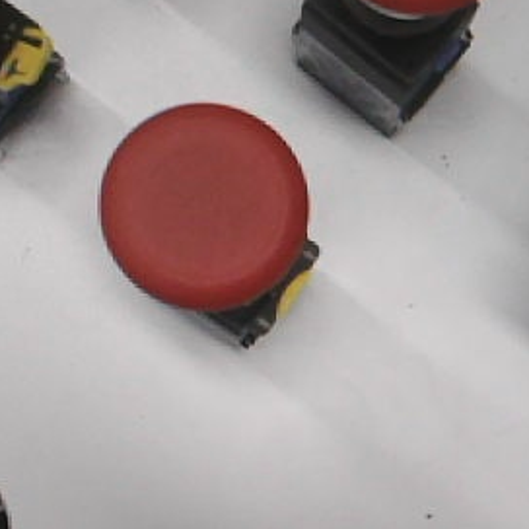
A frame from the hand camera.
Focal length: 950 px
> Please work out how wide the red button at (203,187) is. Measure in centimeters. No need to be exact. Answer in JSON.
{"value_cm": 4}
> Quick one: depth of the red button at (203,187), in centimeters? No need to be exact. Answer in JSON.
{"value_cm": 17}
